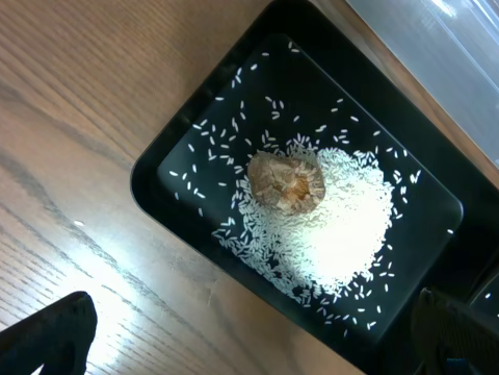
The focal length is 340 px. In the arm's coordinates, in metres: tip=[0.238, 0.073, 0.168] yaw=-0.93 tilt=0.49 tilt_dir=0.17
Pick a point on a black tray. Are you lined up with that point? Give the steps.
Black tray: at (309, 76)
Going straight down, the gripper lands at: (200, 225)
Gap right in the image: about 0.089 m
Gap up in the image: about 0.123 m
Image right, in the arm's axes = (cos(yaw), sin(yaw)) = (cos(-0.93), sin(-0.93)) = (0.598, -0.802)
Image up, in the arm's axes = (-sin(yaw), cos(yaw)) = (0.802, 0.598)
Move = gap right * image right + gap up * image up = 0.089 * (0.598, -0.802) + 0.123 * (0.802, 0.598) = (0.152, 0.002) m
Goal = tip + move = (0.238, 0.073) + (0.152, 0.002) = (0.390, 0.075) m
Distance to move = sqrt(0.152^2 + 0.002^2) = 0.152 m
Lined up (within 0.02 m)? 0.152 >= 0.02, so no
